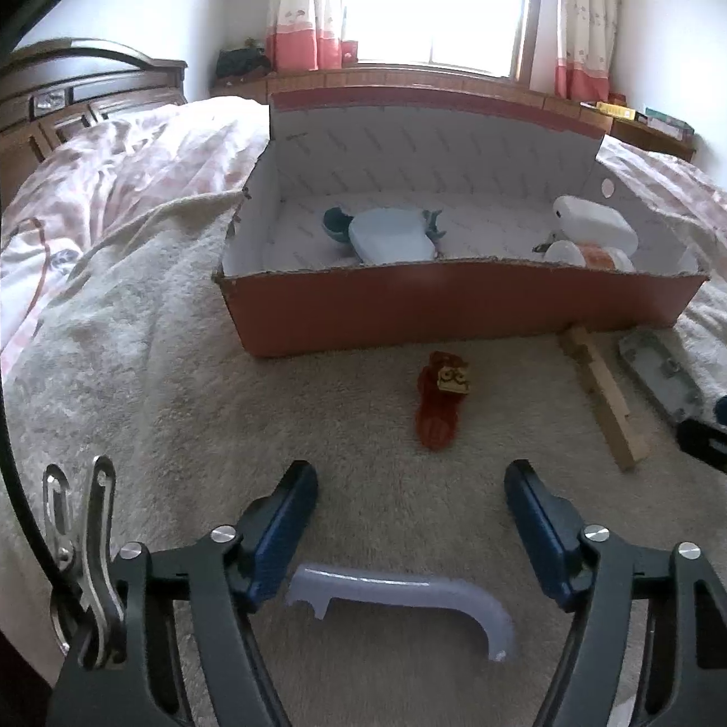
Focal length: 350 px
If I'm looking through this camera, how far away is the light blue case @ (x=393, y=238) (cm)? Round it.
Estimated at 17 cm.
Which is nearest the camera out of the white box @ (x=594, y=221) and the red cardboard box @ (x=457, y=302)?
The red cardboard box, it seems.
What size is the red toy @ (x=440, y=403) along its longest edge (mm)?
Looks like 41 mm.
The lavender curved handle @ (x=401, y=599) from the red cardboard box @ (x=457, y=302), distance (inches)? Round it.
It comes to 4 in.
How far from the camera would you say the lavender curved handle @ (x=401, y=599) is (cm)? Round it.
I'd estimate 8 cm.
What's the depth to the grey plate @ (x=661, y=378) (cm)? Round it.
The grey plate @ (x=661, y=378) sits about 16 cm away.
